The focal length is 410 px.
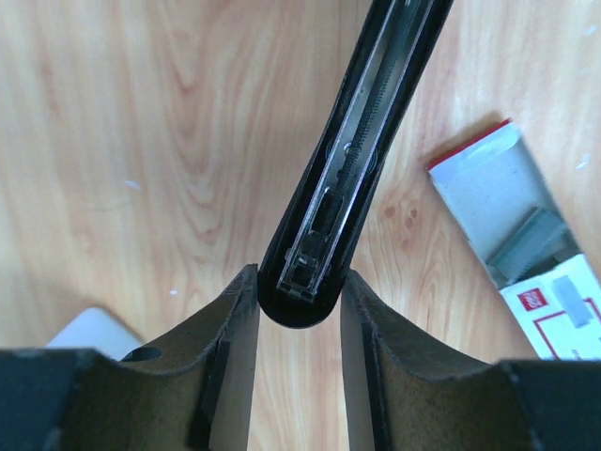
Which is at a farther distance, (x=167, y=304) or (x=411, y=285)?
(x=167, y=304)

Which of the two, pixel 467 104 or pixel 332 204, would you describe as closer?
pixel 332 204

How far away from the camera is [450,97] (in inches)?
6.73

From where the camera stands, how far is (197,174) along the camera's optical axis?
200 millimetres

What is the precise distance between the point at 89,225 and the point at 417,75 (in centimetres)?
18.4

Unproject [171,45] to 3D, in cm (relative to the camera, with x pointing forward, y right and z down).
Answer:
(17.7, -5.6, -7.8)

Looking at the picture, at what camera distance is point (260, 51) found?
17.3cm

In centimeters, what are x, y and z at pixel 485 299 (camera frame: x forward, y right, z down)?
(20.6, 9.5, 3.8)

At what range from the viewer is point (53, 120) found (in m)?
0.198

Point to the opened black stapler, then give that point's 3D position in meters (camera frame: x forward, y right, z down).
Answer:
[368, 113], at (0.121, 0.020, -0.033)

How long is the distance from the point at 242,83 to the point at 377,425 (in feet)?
0.487

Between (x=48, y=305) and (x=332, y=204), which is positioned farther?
(x=48, y=305)

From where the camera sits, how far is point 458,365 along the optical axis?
0.220ft

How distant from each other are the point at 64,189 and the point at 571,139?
244 mm

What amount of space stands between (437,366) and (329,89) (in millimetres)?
138

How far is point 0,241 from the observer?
0.232 meters

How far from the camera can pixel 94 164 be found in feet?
0.672

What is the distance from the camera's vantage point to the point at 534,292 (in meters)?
0.185
